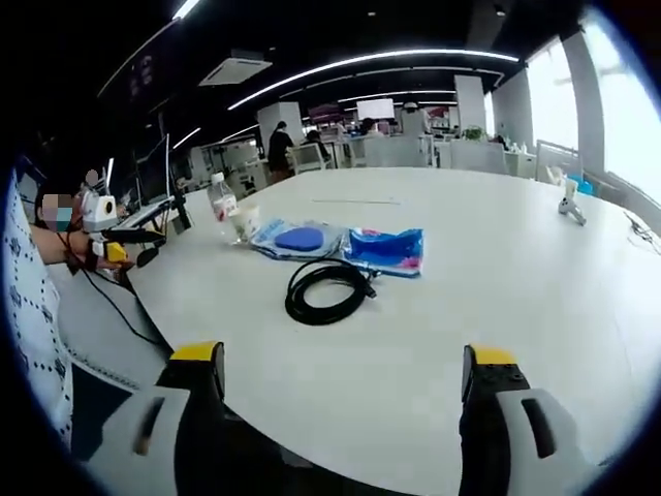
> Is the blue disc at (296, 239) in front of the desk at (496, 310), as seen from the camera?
No
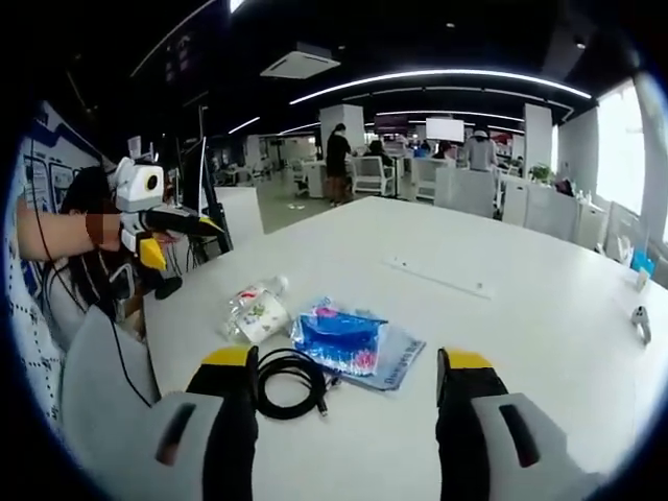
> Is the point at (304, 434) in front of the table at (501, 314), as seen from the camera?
Yes
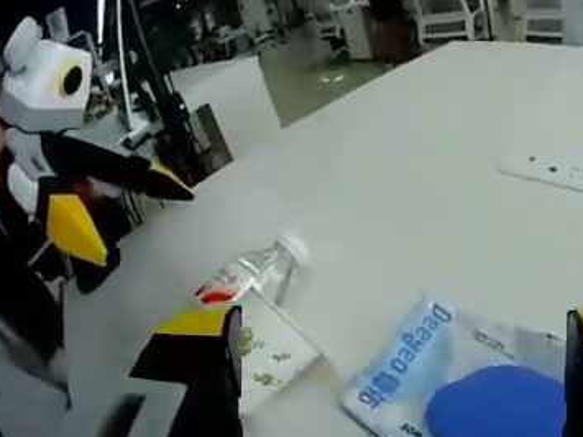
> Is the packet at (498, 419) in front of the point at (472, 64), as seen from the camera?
Yes
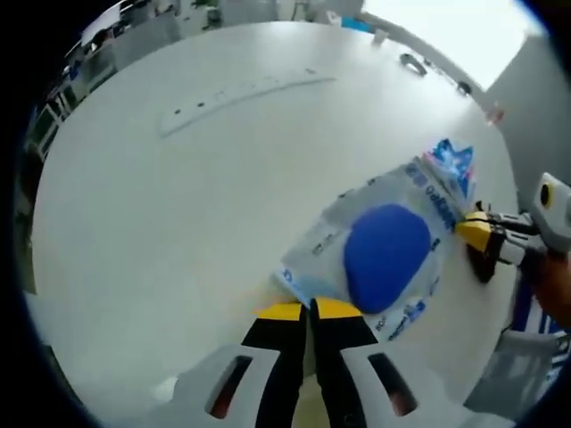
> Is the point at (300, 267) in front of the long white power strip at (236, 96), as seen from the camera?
Yes
